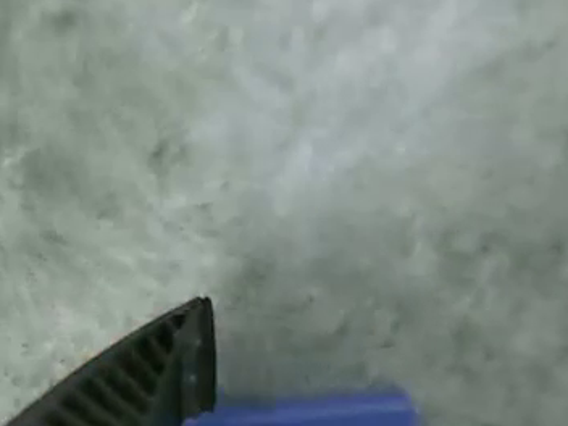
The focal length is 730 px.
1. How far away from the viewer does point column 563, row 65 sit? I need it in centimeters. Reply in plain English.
That's 16.2 cm.
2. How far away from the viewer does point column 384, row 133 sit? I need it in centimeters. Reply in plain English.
That's 16.0 cm.
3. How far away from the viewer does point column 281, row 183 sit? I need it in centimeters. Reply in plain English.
That's 15.9 cm.
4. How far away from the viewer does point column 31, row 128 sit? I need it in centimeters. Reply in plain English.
That's 15.4 cm.
